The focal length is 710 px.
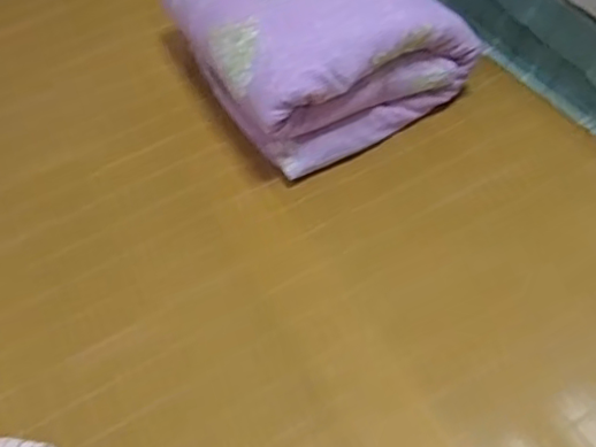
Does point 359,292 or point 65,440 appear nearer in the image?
point 65,440

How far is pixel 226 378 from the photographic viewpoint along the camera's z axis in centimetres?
77.7

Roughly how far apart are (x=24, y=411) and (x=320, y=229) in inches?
15.31

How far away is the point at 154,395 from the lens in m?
0.773

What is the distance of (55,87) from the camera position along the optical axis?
1.090 metres

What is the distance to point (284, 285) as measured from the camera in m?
0.848

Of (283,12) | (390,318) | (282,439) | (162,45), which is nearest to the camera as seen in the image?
(282,439)

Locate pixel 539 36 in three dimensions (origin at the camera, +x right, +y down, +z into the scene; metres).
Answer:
(0.339, -0.263, 0.975)

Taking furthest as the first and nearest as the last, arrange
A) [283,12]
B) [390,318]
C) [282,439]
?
1. [283,12]
2. [390,318]
3. [282,439]

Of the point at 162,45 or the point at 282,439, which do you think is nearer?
the point at 282,439

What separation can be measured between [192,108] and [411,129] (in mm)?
319

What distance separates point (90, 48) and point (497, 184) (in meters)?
0.679

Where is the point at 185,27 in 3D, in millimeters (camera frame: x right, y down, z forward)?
(-158, -278, 991)

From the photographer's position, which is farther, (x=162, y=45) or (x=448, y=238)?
(x=162, y=45)

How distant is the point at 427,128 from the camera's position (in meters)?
0.985

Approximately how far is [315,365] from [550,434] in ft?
0.811

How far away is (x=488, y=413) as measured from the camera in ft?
2.407

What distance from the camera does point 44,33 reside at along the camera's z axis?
3.870 feet

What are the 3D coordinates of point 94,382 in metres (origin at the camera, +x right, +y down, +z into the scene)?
(-0.221, 0.172, 0.789)

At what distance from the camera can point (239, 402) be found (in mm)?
755

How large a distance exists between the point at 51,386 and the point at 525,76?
75.9 centimetres

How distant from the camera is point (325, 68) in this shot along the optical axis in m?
0.834

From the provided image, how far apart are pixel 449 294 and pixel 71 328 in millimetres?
439
